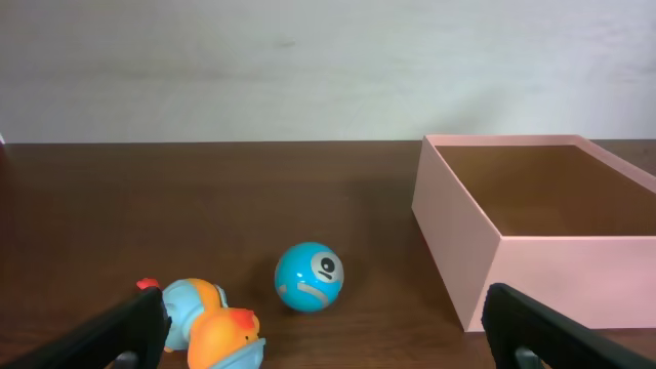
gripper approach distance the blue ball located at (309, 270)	134 millimeters
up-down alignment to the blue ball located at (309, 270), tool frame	102 millimeters down
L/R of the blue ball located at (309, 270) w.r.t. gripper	left
